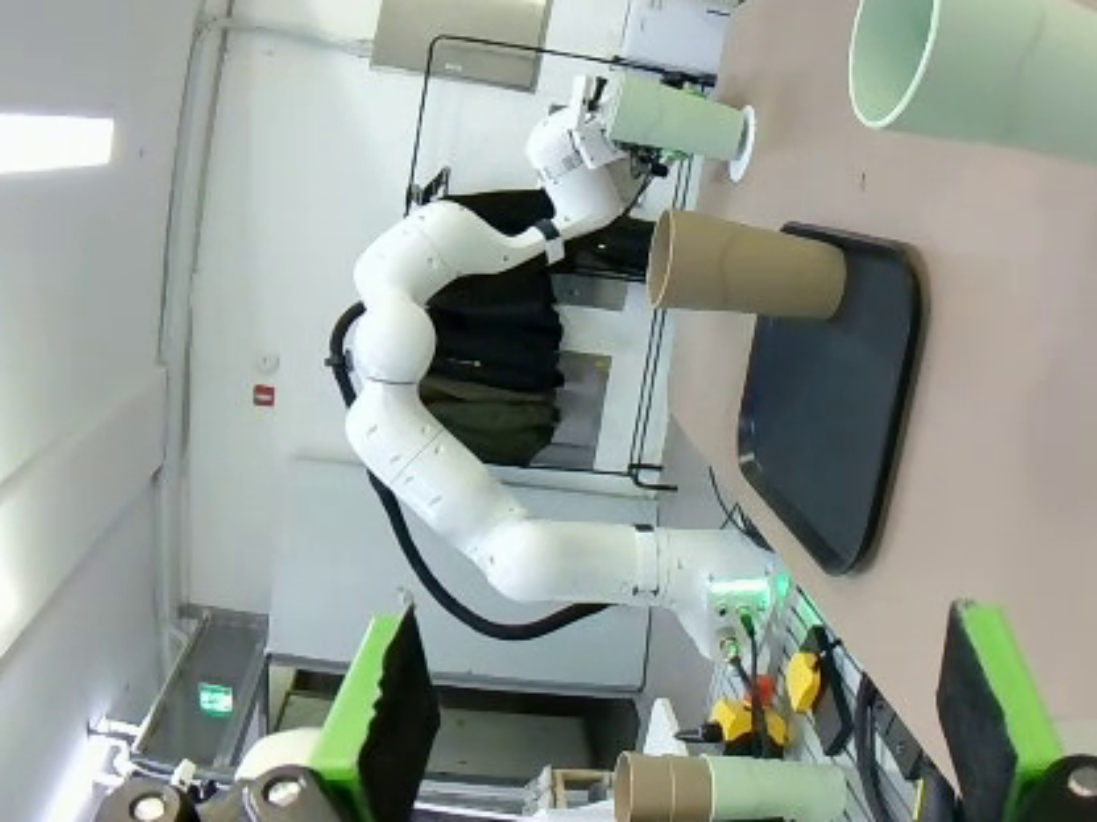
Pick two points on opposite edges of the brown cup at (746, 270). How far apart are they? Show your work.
Actual size ≈ 7.0 cm
Endpoints: (743, 311), (751, 227)
Apparent size = √((751 − 743)² + (311 − 227)²) = 84 px
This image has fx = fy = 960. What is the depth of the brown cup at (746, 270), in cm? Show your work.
Distance from the camera = focal length × actual size / apparent size = 960 × 7.0 / 84 = 80.0 cm
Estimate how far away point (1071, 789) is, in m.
0.095
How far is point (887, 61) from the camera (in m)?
0.432
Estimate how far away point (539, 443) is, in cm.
445.4
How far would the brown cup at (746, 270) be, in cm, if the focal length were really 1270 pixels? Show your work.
Distance from the camera = focal length × actual size / apparent size = 1270 × 7.0 / 84 = 105.8 cm
